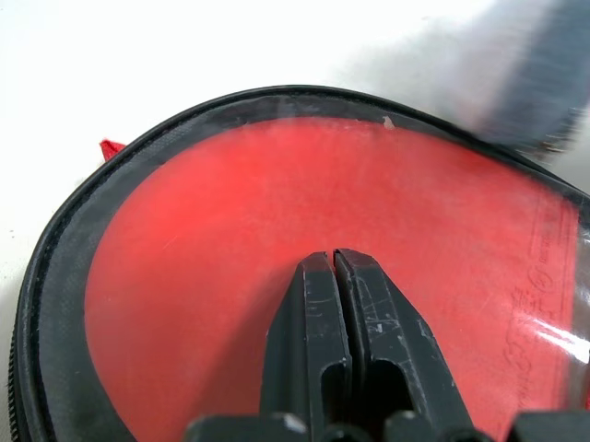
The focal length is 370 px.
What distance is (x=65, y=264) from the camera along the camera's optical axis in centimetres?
9.7

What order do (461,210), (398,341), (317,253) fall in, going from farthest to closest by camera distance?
(461,210) > (317,253) > (398,341)

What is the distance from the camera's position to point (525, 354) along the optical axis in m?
0.101

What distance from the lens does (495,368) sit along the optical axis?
0.097 metres

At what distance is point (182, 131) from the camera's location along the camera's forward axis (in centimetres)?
13.2

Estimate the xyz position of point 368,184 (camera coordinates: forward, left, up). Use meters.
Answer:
(0.131, -0.026, 0.014)

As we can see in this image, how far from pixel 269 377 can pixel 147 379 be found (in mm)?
39

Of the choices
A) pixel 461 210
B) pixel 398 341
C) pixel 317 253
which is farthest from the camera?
pixel 461 210

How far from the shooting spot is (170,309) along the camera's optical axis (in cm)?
9.6

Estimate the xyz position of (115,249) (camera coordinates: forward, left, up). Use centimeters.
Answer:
(10.3, 5.1, -0.7)

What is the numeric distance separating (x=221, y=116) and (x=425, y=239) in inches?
3.43

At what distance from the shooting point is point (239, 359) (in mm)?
91

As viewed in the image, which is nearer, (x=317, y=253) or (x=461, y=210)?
(x=317, y=253)

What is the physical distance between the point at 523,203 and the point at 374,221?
0.201 ft

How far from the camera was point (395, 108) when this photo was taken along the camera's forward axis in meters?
0.153

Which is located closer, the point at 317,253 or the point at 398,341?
the point at 398,341

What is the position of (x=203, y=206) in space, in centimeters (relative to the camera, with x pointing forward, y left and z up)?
(11.6, 3.0, 0.6)

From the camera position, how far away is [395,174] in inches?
5.30

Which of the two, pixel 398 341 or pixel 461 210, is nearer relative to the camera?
pixel 398 341

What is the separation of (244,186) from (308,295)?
0.061 m

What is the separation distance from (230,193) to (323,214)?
0.032m

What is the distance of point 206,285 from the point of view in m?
0.101
